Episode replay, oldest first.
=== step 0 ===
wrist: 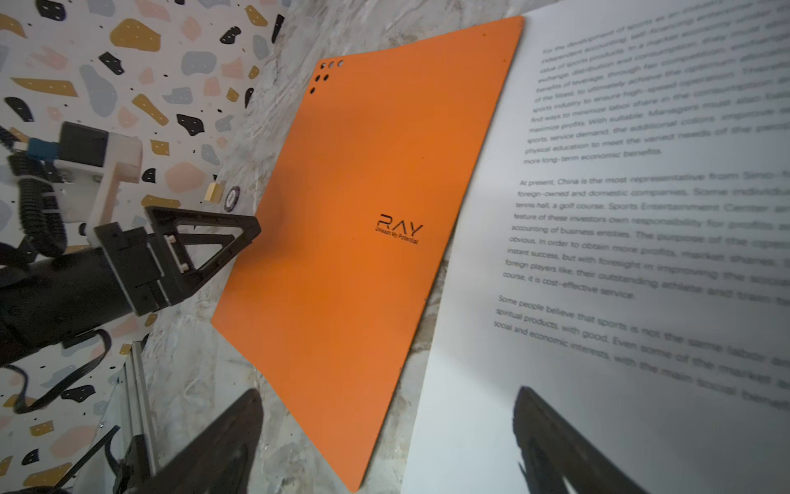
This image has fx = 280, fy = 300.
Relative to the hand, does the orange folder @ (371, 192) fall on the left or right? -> left
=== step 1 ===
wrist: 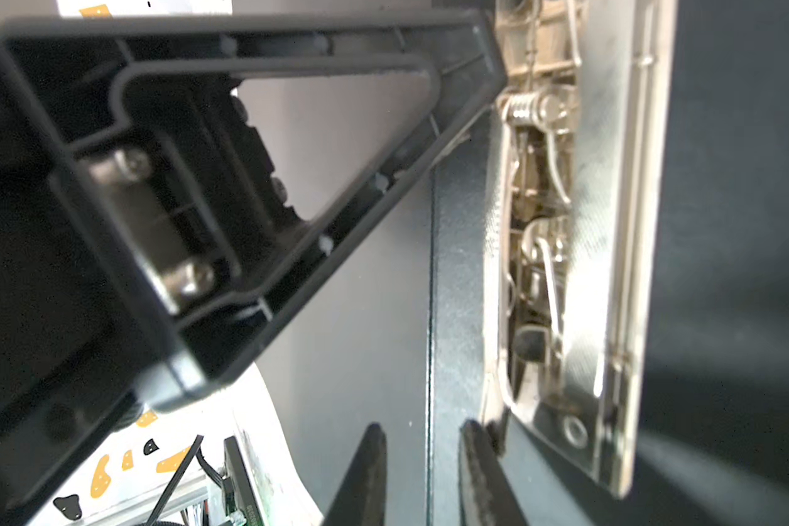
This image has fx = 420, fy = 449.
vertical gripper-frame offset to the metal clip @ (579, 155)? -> up by 0.060 m
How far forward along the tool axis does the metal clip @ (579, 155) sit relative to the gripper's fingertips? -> 0.011 m
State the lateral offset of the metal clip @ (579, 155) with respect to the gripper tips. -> right by 0.030 m
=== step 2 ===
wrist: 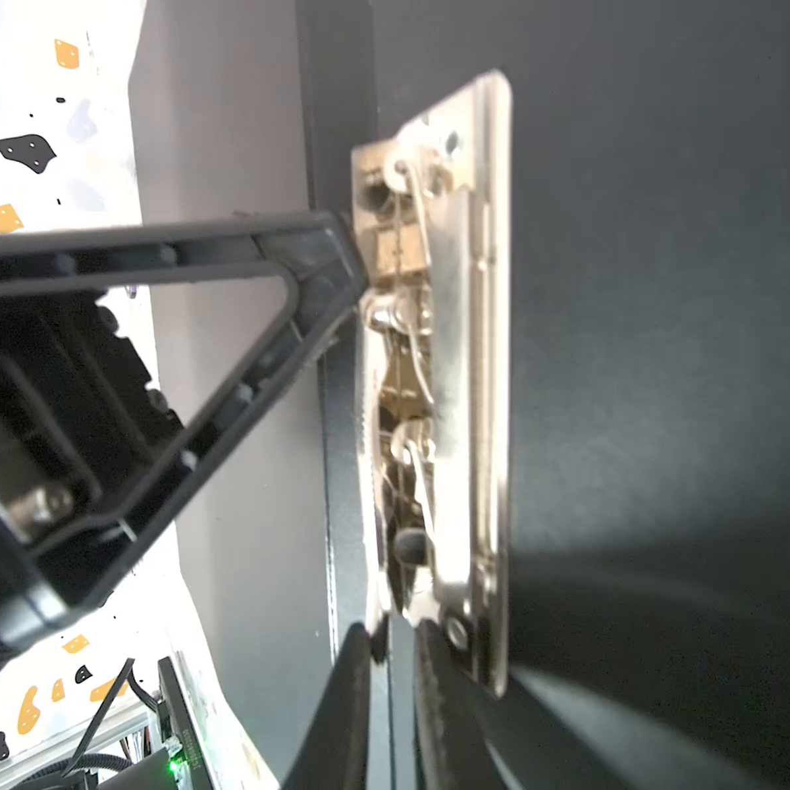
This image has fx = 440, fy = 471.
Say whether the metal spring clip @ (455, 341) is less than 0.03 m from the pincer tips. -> no
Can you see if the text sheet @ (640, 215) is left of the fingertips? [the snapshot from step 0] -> no
